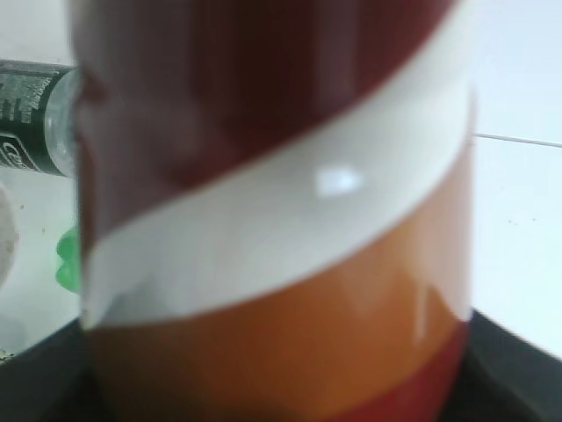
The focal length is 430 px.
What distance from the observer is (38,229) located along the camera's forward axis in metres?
0.31

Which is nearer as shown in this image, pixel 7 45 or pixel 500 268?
pixel 7 45

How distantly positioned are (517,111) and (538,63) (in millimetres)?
40

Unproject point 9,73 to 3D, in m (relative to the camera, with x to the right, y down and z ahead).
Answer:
(-0.132, -0.059, 0.209)

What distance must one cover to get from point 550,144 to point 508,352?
353 mm

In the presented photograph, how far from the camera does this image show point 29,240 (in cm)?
30.0

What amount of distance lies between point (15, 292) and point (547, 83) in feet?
1.42

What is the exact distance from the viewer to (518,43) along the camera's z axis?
1.163ft

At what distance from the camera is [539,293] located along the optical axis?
376mm

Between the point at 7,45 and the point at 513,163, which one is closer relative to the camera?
the point at 7,45

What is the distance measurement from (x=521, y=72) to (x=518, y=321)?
0.698ft

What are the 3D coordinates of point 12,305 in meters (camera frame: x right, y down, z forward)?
(-0.182, 0.075, 0.294)

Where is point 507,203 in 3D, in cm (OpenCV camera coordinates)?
(19.3, 0.7, 37.4)

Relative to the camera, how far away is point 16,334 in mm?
299

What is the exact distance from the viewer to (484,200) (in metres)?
0.38

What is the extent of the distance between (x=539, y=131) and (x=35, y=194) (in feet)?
1.29

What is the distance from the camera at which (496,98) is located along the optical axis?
0.36 meters

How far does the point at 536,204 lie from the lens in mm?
369

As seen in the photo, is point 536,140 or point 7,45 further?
point 536,140

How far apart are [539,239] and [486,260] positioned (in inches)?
1.82

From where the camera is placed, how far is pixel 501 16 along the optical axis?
0.35m
